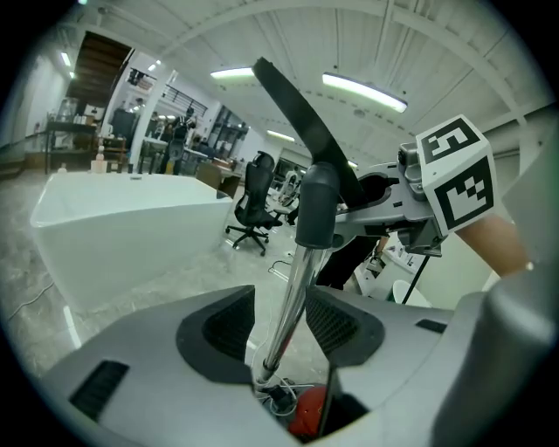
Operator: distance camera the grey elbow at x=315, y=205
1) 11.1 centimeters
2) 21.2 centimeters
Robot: 1
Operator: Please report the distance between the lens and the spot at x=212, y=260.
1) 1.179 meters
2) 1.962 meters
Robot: 1
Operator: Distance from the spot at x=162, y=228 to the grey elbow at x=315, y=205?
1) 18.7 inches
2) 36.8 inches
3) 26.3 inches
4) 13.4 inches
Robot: 2
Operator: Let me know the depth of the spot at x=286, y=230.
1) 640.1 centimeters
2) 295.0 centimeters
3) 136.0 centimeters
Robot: 2
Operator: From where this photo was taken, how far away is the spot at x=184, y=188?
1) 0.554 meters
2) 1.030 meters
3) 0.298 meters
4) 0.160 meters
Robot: 2
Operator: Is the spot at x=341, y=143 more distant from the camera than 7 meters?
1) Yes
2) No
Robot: 2
